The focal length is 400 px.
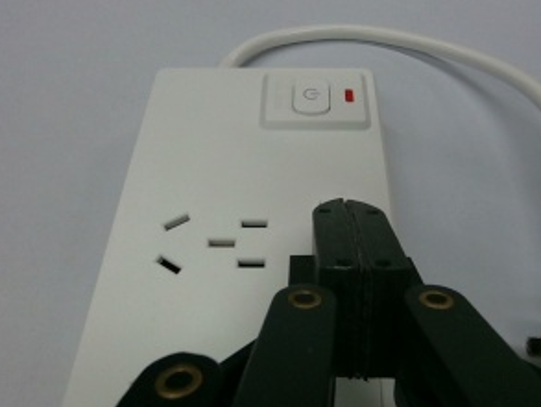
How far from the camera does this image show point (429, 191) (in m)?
0.15

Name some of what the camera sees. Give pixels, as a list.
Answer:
- curved cable (521,78)

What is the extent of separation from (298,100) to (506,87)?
10.6cm

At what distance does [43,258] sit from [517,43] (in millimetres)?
234

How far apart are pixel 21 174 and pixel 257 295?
0.12 metres

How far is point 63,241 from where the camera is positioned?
0.15 metres

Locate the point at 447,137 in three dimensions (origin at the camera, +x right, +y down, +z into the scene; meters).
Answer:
(0.075, -0.028, 0.164)

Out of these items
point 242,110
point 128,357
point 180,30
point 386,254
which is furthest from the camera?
point 180,30

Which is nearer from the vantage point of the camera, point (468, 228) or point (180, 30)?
point (468, 228)

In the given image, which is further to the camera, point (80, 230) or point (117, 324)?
point (80, 230)

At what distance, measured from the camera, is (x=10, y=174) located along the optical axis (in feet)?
0.56

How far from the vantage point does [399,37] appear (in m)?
0.19

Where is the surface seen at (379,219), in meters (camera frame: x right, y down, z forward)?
(0.025, 0.004, 0.090)

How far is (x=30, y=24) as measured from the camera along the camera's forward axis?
8.90 inches

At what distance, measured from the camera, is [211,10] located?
0.732ft

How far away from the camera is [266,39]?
194 millimetres

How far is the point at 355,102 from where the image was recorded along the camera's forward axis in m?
0.14

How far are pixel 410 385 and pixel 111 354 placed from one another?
7.4cm
